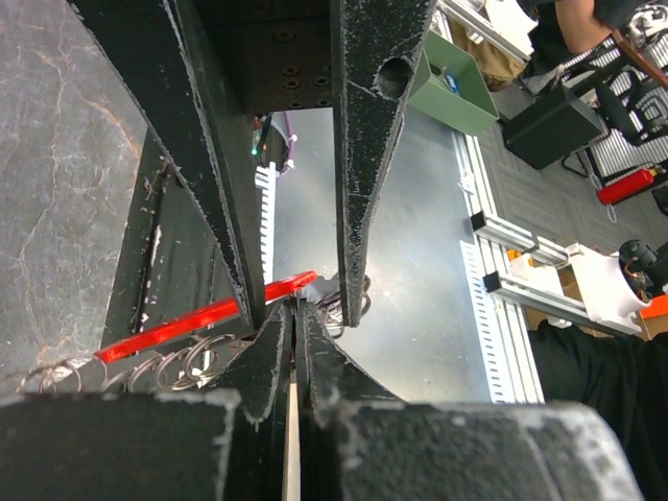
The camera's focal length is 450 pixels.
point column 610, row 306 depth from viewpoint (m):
0.838
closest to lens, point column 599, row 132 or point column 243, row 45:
point column 243, row 45
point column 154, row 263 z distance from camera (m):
0.409
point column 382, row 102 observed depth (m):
0.104
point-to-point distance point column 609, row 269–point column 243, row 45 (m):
0.888
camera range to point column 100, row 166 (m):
0.417
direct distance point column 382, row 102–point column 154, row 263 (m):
0.356
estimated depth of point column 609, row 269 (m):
0.840
